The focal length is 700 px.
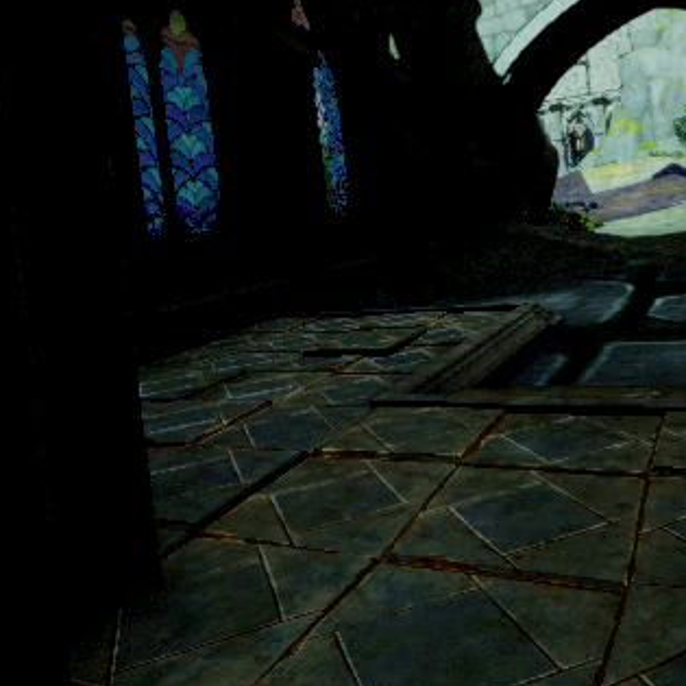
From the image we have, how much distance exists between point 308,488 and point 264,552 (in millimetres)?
536

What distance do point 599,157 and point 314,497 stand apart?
47255 millimetres

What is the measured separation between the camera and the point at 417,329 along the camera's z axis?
624 centimetres

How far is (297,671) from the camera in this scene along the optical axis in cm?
201

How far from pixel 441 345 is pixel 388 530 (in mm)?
3170

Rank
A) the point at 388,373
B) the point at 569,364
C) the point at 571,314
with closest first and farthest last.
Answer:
the point at 388,373, the point at 569,364, the point at 571,314

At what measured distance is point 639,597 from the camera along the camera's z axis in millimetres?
2017

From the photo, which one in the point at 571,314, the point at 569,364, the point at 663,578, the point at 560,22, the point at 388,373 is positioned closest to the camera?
the point at 663,578

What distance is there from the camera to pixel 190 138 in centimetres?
2064

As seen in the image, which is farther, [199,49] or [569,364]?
[199,49]

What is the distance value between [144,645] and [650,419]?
2.40m

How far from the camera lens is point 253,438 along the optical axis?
403cm

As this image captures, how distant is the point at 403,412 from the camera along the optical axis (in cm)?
401

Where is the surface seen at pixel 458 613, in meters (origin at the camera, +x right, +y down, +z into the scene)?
(0.35, 0.76, 2.15)

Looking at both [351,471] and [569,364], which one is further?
[569,364]

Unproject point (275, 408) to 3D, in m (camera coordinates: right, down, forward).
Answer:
(-0.40, 0.37, 4.59)

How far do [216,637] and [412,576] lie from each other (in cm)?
62

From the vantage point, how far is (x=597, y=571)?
222cm

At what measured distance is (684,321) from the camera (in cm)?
672

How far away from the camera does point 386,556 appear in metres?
2.55

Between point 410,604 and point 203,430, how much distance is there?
2258 mm

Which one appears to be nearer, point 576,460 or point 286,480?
point 576,460

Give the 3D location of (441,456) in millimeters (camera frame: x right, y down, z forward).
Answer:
(462, 493, 3287)
